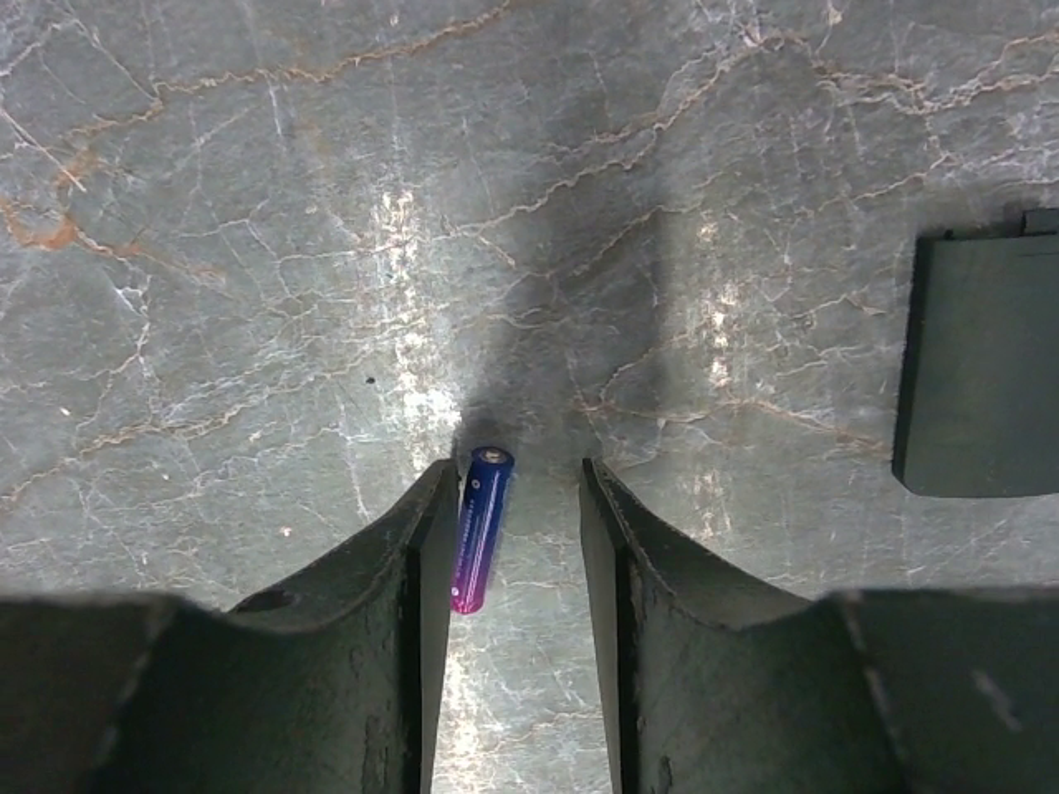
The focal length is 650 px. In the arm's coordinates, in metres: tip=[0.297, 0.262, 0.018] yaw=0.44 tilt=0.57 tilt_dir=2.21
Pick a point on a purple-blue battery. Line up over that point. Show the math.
Purple-blue battery: at (490, 472)
Going straight down, the gripper lands at: (518, 470)
Gap right in the picture ≈ -0.006 m
Gap up in the picture ≈ 0.001 m
Picture right, in the arm's axes = (cos(yaw), sin(yaw)) = (cos(0.44), sin(0.44)) = (0.905, 0.426)
Picture up, in the arm's axes = (-sin(yaw), cos(yaw)) = (-0.426, 0.905)
Move = gap right * picture right + gap up * picture up = -0.006 * (0.905, 0.426) + 0.001 * (-0.426, 0.905) = (-0.006, -0.002) m
Target = tip + move = (0.297, 0.262) + (-0.006, -0.002) = (0.291, 0.260) m
Distance to move = sqrt((-0.006)^2 + (-0.002)^2) = 0.006 m
Already lined up (within 0.02 m)? 0.006 < 0.02, so yes
